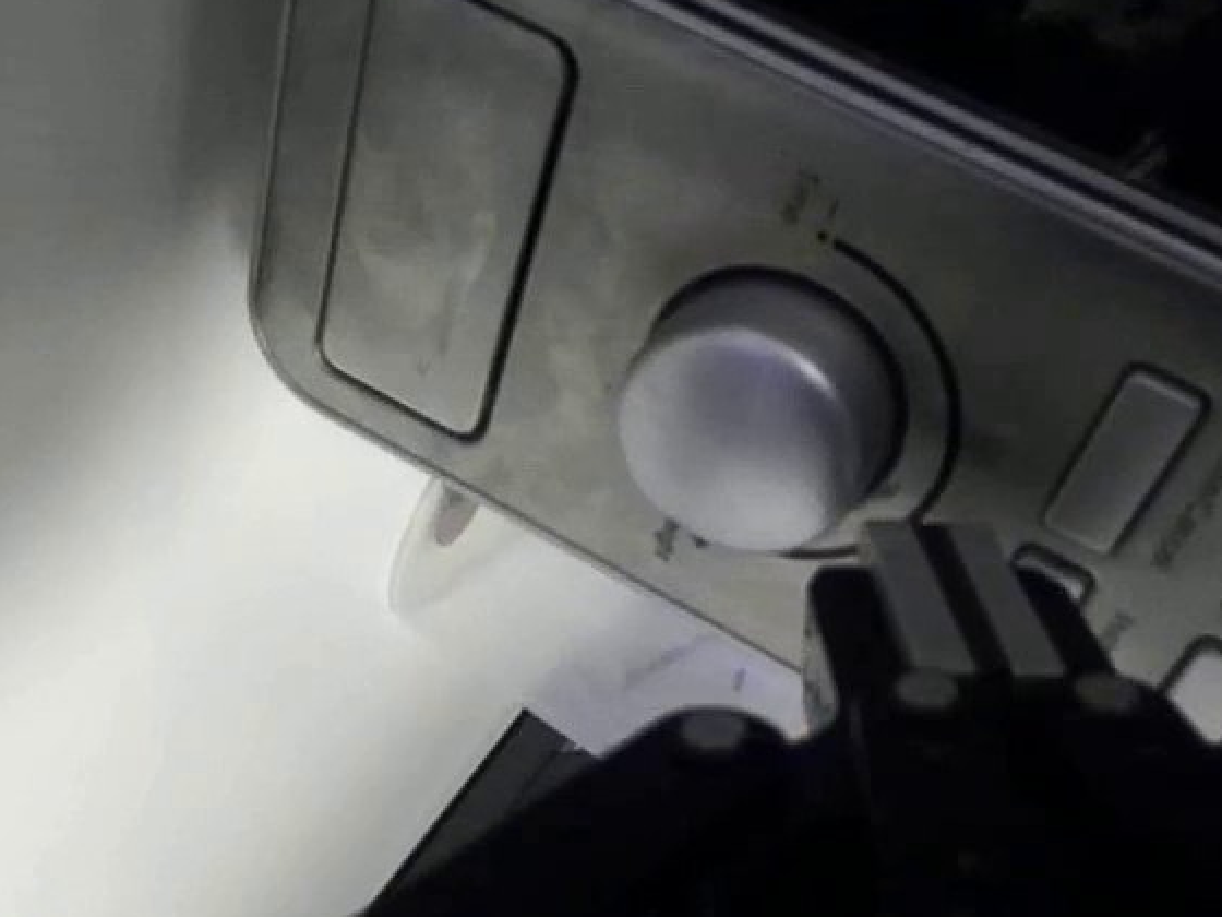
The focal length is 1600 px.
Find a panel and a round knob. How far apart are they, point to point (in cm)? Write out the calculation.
Panel: pixel (618, 171), depth ≈ 18.7 cm
Round knob: pixel (762, 411), depth ≈ 18.2 cm
Difference across the image ≈ 3.3 cm
Depth difference = 18.7 - 18.2 = 0.5 cm
Total distance = √(difference across the image² + depth difference²) = √(3.3² + 0.5²) = 3.3 cm
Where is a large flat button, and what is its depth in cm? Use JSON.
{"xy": [444, 201], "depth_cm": 20.1}
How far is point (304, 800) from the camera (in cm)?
45.0
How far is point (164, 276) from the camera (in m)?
0.25
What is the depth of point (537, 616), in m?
0.48
